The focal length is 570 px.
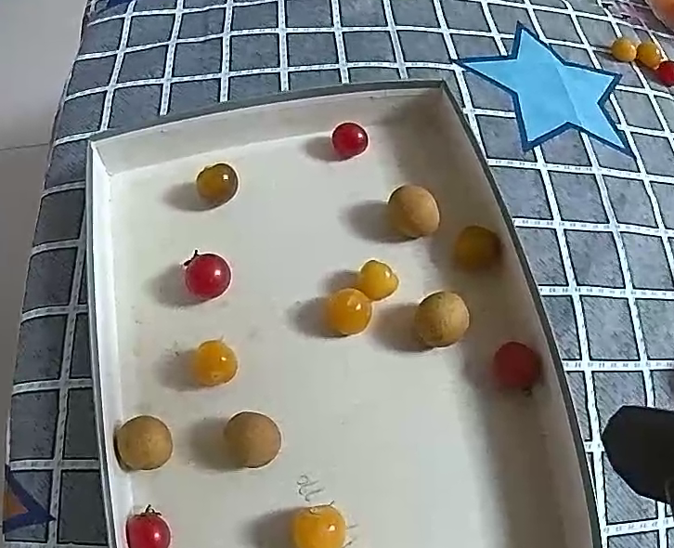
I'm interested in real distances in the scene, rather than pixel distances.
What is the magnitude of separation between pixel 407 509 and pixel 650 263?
212 millimetres

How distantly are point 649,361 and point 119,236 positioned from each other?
305 mm

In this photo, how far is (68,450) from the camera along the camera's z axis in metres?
0.252

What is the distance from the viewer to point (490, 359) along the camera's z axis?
278 millimetres

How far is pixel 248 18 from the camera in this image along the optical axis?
15.76 inches

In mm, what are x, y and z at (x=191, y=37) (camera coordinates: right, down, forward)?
(-99, -180, 392)

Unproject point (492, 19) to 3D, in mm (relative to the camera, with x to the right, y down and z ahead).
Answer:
(125, -204, 411)

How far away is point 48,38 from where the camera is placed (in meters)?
1.230

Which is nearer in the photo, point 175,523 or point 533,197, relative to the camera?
point 175,523

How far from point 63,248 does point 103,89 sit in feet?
0.430

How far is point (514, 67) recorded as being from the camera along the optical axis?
0.385 metres

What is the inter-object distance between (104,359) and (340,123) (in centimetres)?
19.4

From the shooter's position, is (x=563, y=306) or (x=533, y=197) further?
(x=533, y=197)

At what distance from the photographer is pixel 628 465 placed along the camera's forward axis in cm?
9.4

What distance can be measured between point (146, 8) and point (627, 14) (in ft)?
1.329

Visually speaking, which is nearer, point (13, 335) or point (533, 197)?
point (533, 197)

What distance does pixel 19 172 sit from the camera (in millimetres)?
1023

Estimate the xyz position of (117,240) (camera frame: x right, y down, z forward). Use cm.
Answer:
(-12.2, -2.3, 30.7)

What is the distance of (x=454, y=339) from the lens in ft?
0.877

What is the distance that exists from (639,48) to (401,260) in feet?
0.981

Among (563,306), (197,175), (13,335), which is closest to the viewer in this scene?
(563,306)

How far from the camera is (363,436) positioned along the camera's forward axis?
258 mm

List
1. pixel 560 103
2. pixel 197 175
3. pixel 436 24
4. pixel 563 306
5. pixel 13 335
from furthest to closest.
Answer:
pixel 13 335 > pixel 436 24 > pixel 560 103 > pixel 197 175 > pixel 563 306
